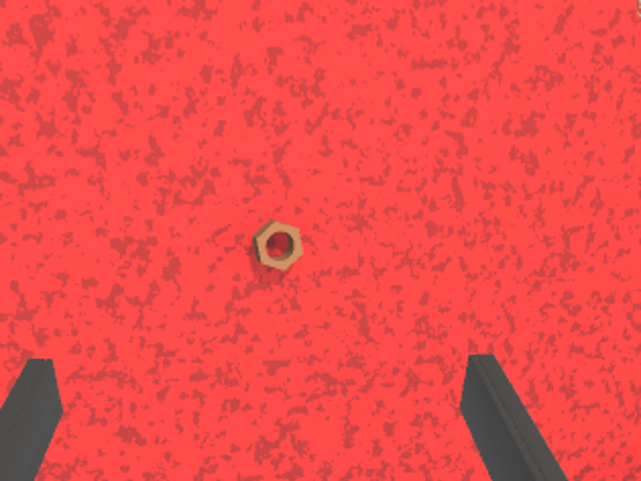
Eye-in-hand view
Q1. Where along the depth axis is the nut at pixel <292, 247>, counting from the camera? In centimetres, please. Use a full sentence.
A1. The nut at pixel <292, 247> sits 18.9 cm from the camera.

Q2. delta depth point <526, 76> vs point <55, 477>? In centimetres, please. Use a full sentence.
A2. Point <526, 76> is farther from the camera than point <55, 477> by 3.0 cm.

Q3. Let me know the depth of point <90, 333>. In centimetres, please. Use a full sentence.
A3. The scene depth at point <90, 333> is 17.8 cm.

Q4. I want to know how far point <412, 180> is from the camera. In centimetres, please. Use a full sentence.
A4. In this image, the depth of point <412, 180> is roughly 20.3 cm.

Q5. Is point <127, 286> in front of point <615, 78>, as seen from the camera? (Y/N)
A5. Y

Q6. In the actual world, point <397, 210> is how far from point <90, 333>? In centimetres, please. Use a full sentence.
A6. Point <90, 333> lies at a distance from point <397, 210> of about 10.1 cm.

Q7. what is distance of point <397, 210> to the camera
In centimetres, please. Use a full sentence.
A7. Relative to the camera, point <397, 210> sits at a depth of 20.3 cm.

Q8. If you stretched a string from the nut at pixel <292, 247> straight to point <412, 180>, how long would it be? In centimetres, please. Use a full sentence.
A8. As the crow flies, the nut at pixel <292, 247> to point <412, 180> is 4.4 cm.

